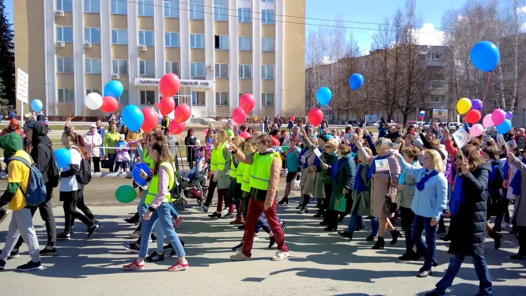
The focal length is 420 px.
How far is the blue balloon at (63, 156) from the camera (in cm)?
666.4
